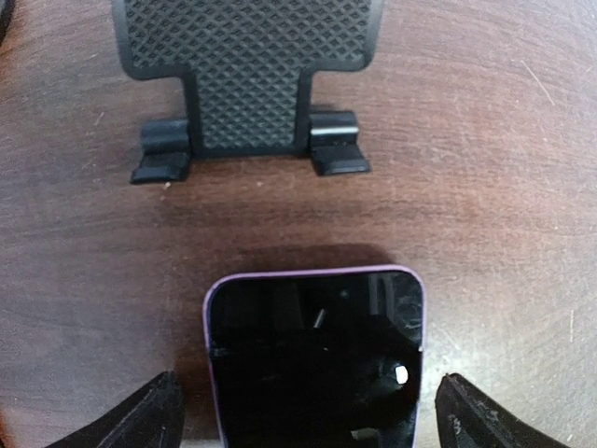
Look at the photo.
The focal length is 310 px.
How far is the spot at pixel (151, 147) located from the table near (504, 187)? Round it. I'd say 14 centimeters.
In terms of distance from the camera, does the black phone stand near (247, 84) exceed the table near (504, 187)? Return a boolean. False
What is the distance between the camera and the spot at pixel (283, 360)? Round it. Around 9 centimeters.
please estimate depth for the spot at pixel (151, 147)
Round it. About 9 centimeters from the camera.
